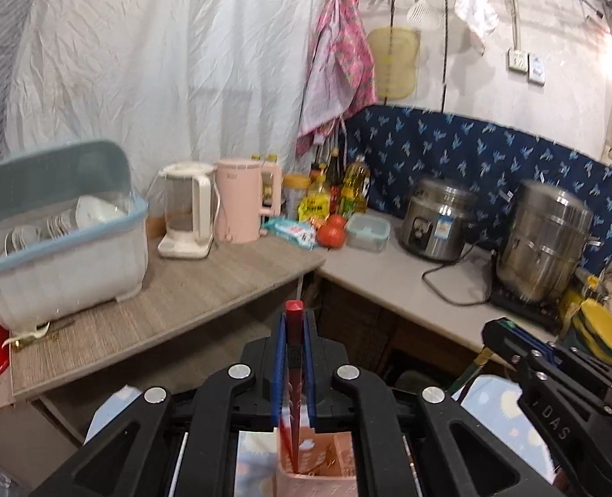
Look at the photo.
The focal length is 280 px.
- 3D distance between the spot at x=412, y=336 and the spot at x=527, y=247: 41.4cm
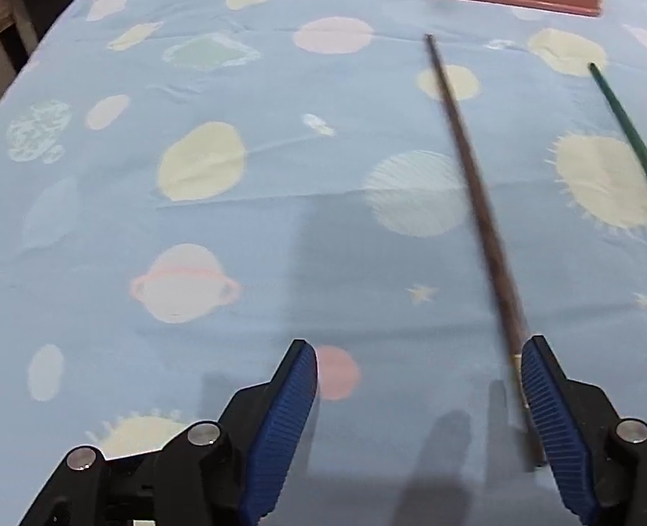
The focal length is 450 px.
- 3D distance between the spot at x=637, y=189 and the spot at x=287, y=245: 16.8cm
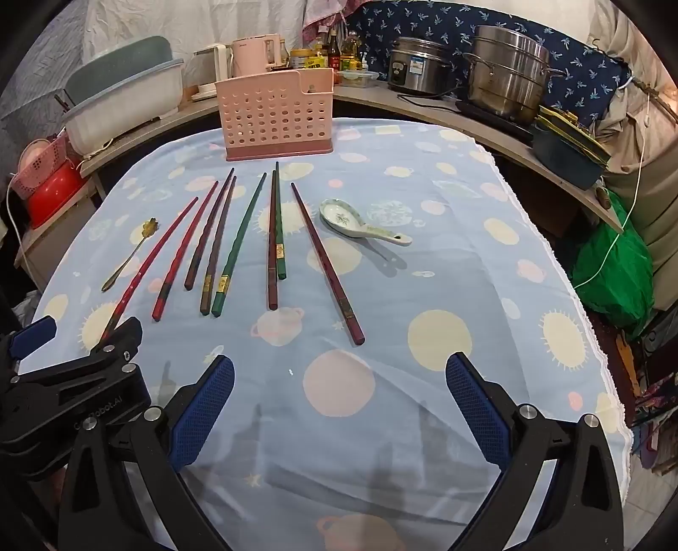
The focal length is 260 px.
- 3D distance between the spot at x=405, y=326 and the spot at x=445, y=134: 45.3cm
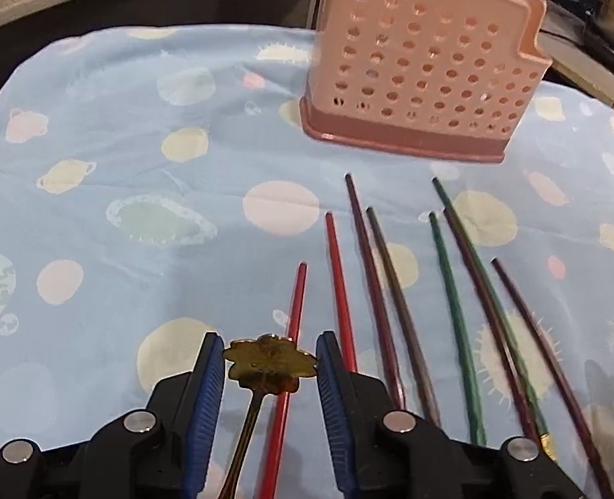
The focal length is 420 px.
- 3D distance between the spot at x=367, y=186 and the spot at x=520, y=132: 21.0cm
